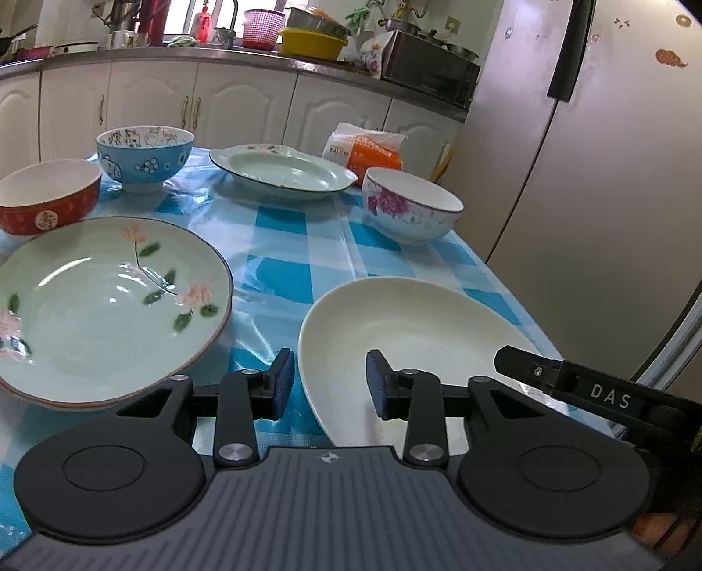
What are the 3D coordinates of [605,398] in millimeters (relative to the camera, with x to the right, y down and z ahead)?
(119, 51, 101)

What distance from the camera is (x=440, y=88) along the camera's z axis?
4.144 ft

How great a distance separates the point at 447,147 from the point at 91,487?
4.896ft

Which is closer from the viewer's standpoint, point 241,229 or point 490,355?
point 490,355

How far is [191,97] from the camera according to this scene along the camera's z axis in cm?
98.5

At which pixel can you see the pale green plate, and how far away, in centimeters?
(281, 172), 43.6 centimeters

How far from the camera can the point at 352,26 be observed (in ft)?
4.155

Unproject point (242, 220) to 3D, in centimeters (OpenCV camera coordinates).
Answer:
(-9.2, -6.0, 30.8)

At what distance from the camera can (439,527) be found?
40 mm

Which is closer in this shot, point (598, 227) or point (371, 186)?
point (371, 186)

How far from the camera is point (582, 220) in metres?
0.480

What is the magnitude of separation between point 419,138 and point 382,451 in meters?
1.388

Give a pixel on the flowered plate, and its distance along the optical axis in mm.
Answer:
(105, 303), 164 mm

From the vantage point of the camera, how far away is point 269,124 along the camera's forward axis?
1116mm

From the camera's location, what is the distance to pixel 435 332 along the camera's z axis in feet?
0.684

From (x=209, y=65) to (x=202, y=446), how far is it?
4.077ft

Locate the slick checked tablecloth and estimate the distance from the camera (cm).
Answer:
(299, 246), 29.6 cm

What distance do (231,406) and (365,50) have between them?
1620 mm

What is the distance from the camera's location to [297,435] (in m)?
0.138
